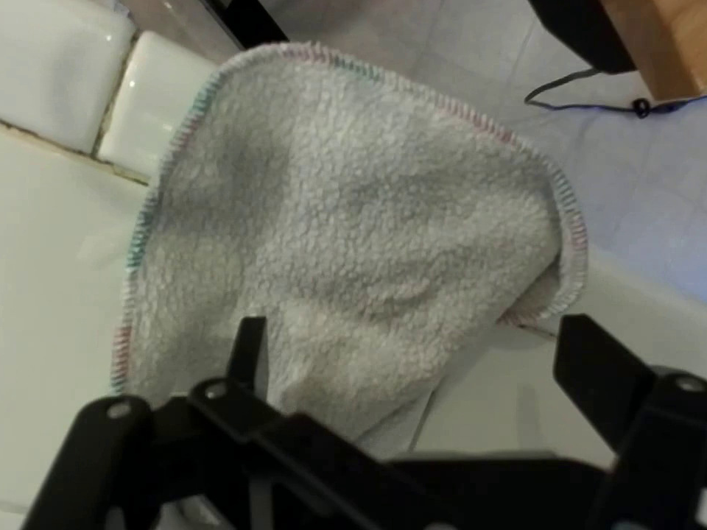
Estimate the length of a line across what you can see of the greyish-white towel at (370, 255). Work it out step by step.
Real size ≈ 14.7 cm
Edge pixels: (144, 204), (574, 301)
Size in pixels = sqrt((574 - 144)^2 + (301 - 204)^2) = 441 px
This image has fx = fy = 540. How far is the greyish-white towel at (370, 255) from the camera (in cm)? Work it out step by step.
Distance from the camera = focal length * real size / size in pixels = 540 * 14.7 / 441 = 18.0 cm
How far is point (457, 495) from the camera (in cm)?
8.7
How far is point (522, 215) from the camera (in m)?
0.182
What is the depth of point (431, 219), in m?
0.172
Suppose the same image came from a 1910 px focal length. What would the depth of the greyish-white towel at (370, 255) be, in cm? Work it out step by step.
Distance from the camera = focal length * real size / size in pixels = 1910 * 14.7 / 441 = 63.7 cm
